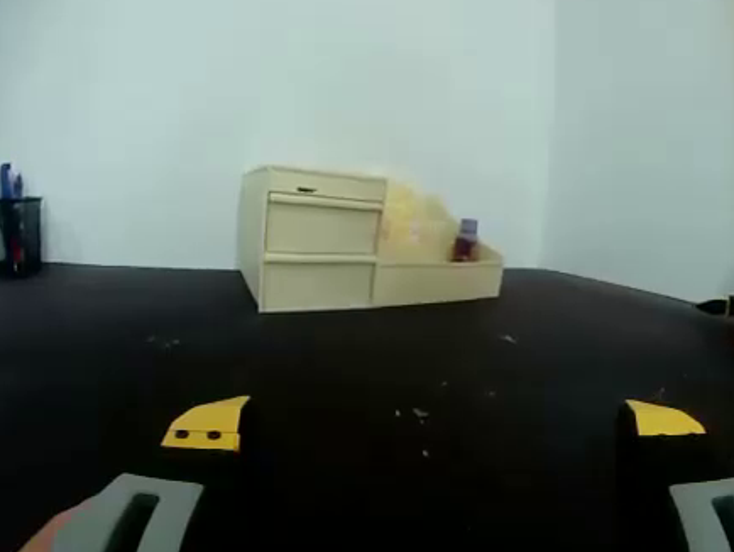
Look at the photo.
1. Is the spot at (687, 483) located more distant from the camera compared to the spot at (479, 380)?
no
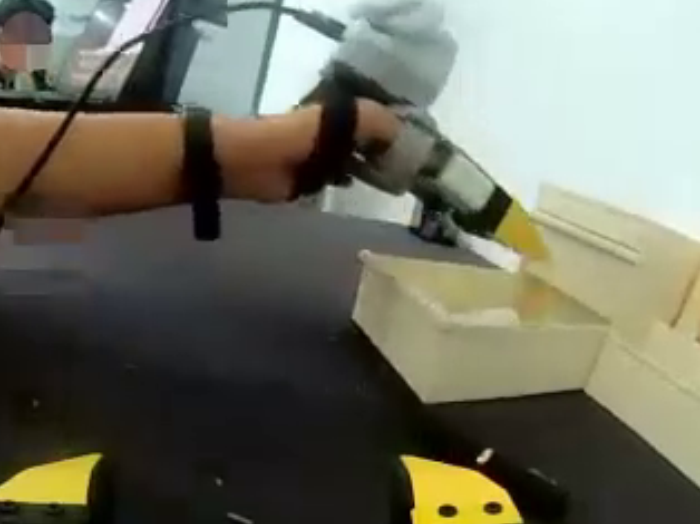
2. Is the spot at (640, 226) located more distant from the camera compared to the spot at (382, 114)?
yes
